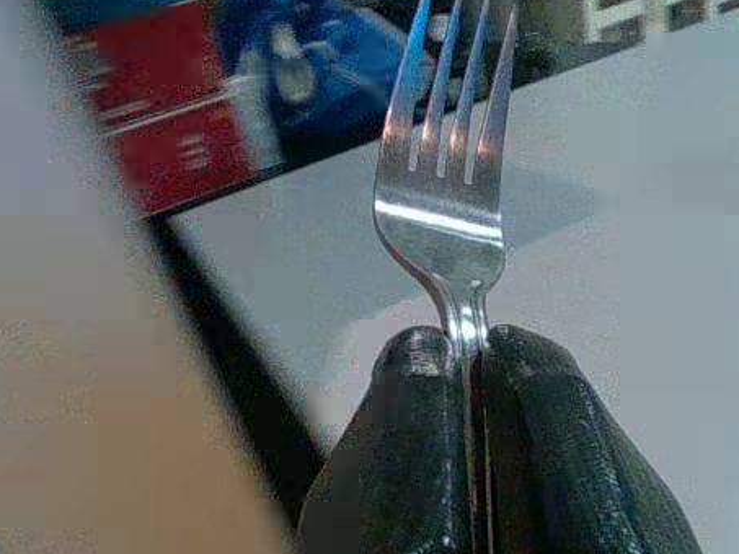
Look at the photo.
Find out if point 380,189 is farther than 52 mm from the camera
yes
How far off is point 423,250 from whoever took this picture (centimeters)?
12.1 cm
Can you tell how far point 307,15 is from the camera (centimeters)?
85.9 cm
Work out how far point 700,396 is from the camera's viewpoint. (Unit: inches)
11.6 in
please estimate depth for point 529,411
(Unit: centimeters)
6.9 cm
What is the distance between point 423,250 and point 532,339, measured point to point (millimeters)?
39 mm
